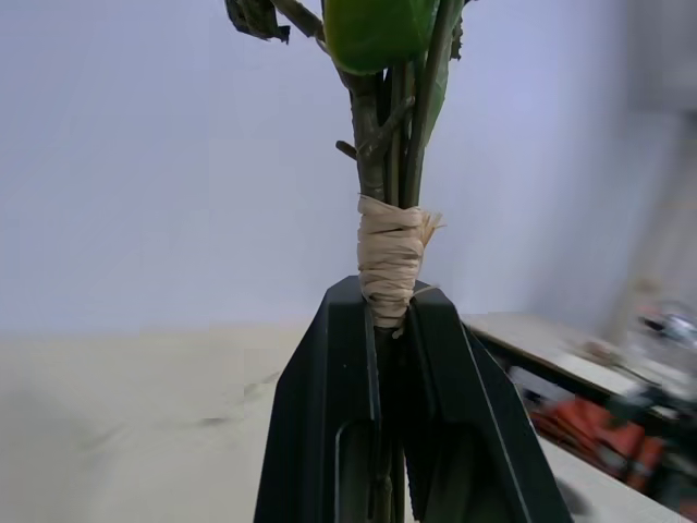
> Work out how far the tan raffia binding @ 392,256 is from the camera's viewpoint. Roughly is fine.
8 cm
> how much farther is the spot at pixel 178,425 compared to the spot at pixel 447,323
Roughly is fine.
35 cm
> Report the point-to-point distance between the tan raffia binding @ 392,256 and the spot at pixel 436,365. Roughly is fine.
2 cm
> What is the distance between the camera and the spot at pixel 436,365? Roughly is fine.
6 cm
> How far is it from the spot at pixel 428,397 over to the spot at pixel 374,181? Roughly is fine.
4 cm
